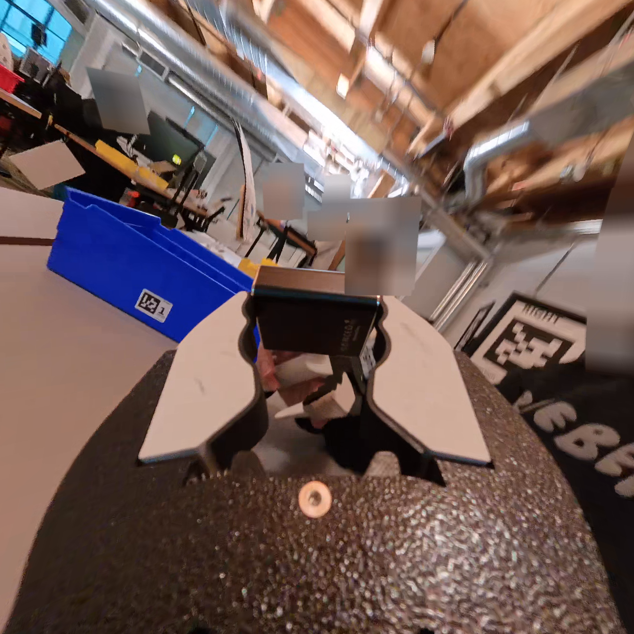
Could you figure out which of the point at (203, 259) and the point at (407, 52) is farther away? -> point at (407, 52)
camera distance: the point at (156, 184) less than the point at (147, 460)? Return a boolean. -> False
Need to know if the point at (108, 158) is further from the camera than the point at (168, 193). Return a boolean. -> False
